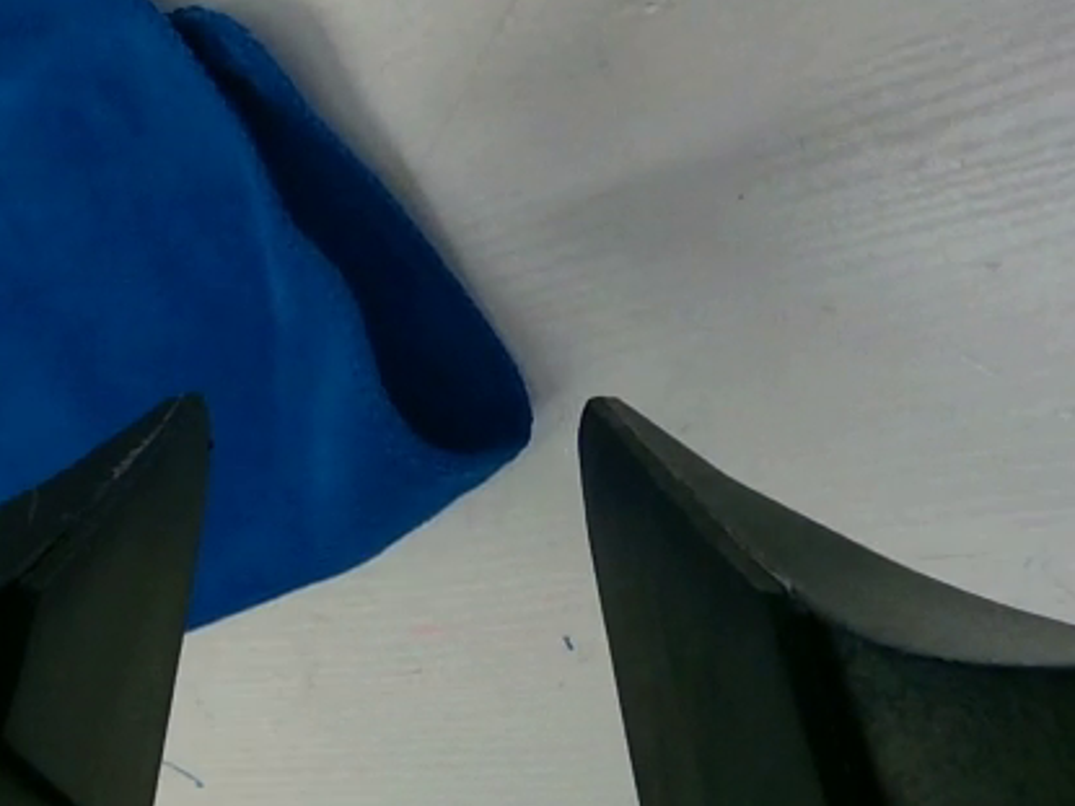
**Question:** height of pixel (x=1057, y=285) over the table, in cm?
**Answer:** 0.0 centimeters

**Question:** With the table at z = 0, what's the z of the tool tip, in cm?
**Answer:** 6.5 centimeters

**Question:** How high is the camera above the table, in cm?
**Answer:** 18.9 centimeters

